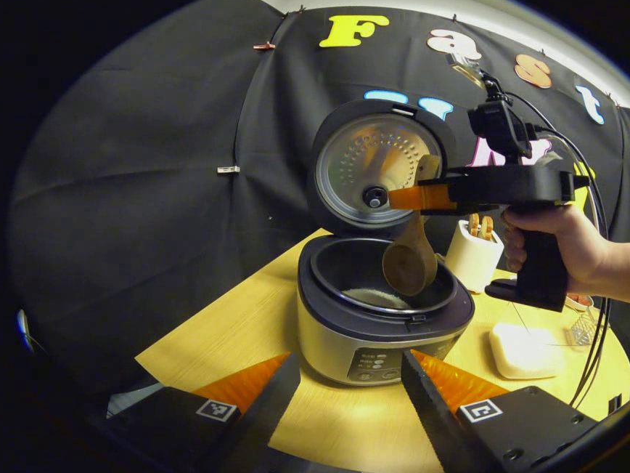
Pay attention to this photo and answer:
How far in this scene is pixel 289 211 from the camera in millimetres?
905

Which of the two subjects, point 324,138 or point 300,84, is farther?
point 300,84

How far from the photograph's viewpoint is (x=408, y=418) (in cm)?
19.0

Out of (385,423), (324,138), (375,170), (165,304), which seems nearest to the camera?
(385,423)

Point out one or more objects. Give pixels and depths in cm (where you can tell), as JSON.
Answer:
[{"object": "small wire basket", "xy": [582, 333]}, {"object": "little white rice", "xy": [384, 297], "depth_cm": 40.2}, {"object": "white lidded box", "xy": [522, 349], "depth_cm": 24.1}, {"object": "wooden spoon", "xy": [411, 257]}, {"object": "pale wooden bench", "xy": [337, 421], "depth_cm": 19.7}, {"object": "white toaster", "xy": [473, 255], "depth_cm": 47.1}]

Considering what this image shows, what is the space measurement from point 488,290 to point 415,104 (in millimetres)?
756

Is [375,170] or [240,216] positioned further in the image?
[240,216]

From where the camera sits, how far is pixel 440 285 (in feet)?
0.999

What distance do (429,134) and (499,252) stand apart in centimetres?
39.4

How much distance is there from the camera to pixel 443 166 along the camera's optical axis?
31.8cm

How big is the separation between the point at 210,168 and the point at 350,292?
72.6cm

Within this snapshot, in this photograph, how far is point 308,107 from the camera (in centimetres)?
77.8

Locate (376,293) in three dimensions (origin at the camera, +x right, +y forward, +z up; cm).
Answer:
(11.3, 41.0, -12.2)

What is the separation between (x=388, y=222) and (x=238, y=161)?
2.410 feet

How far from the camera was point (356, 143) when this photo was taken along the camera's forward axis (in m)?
0.319

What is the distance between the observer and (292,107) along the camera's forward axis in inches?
31.26

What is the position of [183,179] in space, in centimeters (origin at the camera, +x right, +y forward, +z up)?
(-46.0, 69.2, 22.5)

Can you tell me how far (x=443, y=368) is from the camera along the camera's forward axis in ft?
0.314
